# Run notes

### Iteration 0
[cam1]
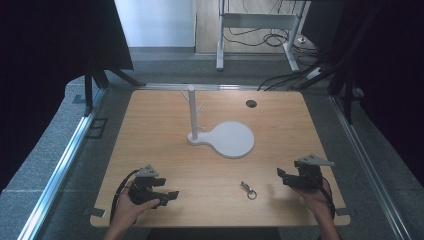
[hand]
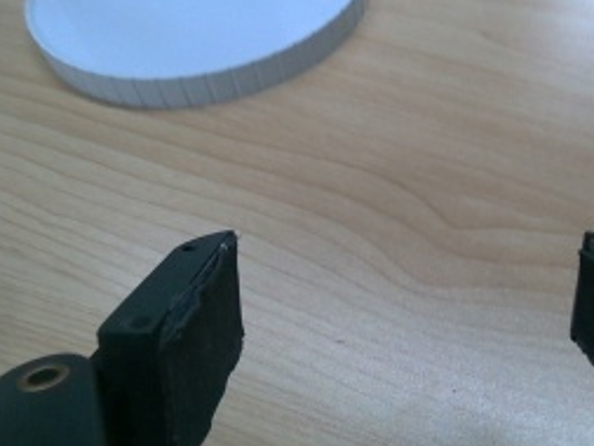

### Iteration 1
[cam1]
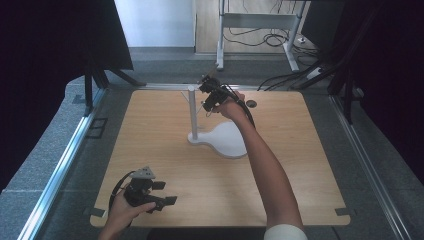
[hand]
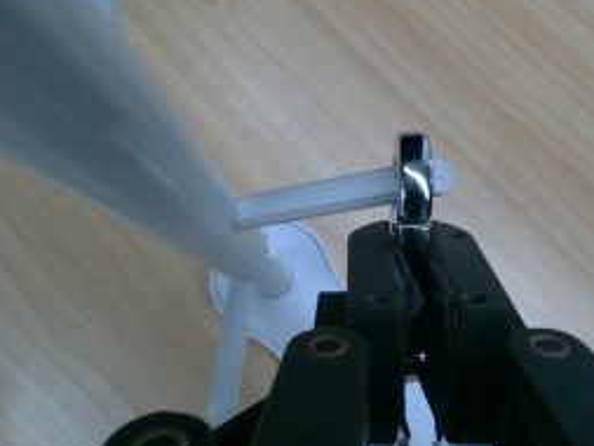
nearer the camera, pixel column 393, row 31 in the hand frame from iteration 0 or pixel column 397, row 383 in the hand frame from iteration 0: Pixel column 397, row 383 in the hand frame from iteration 0.
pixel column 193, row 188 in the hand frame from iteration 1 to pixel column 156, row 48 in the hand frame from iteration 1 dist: 22.4 cm.
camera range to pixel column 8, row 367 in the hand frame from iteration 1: 26.4 cm.
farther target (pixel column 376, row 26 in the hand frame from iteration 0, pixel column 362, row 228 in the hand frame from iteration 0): Pixel column 376, row 26 in the hand frame from iteration 0.
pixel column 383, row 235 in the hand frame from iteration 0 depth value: 17.6 cm.
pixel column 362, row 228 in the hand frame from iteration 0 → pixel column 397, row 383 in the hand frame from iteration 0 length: 5.6 cm.
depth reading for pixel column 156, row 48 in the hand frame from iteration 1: 29.5 cm.
